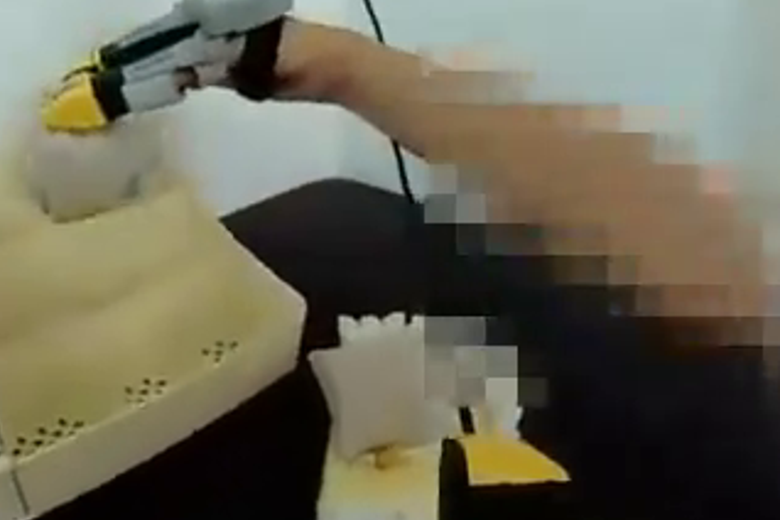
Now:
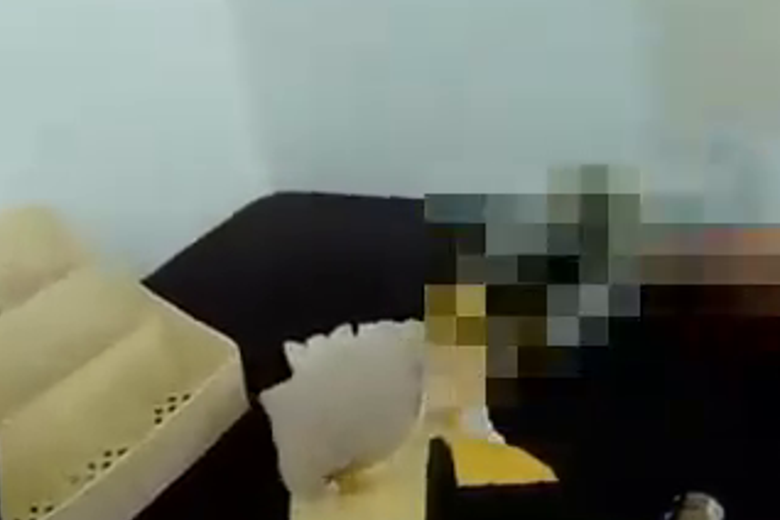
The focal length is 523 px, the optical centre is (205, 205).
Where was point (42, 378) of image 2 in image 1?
[108, 291]
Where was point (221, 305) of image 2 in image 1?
[290, 262]
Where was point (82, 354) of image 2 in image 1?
[152, 276]
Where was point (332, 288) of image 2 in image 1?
[389, 277]
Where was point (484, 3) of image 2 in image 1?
[590, 54]
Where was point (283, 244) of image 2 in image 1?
[347, 224]
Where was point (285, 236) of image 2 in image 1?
[350, 218]
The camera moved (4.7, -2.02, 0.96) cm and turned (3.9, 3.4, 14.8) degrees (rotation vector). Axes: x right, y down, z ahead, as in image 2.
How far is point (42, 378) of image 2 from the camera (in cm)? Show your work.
Same point in image 1: (108, 291)
Lens distortion: too large to triangulate
Estimated depth ≈ 34.5 cm
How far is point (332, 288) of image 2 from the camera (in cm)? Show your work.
Same point in image 1: (389, 277)
Lens distortion: too large to triangulate
Estimated depth ≈ 47.9 cm
